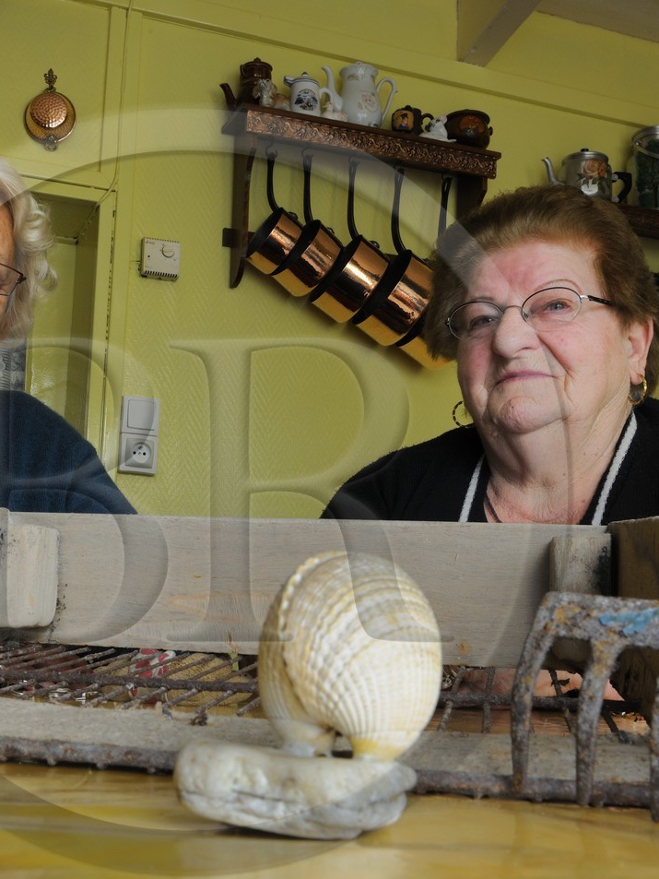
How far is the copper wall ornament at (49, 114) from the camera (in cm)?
224.1
